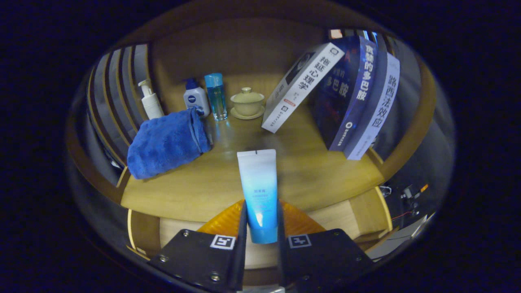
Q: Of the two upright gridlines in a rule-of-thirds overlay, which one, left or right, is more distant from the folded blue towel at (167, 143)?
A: right
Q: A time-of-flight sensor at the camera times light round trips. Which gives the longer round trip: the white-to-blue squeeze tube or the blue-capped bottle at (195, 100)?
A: the blue-capped bottle
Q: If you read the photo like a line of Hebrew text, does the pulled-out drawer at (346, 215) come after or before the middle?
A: before
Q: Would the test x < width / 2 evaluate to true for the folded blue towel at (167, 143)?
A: yes
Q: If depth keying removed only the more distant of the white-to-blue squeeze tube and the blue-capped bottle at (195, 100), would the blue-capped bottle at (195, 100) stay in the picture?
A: no
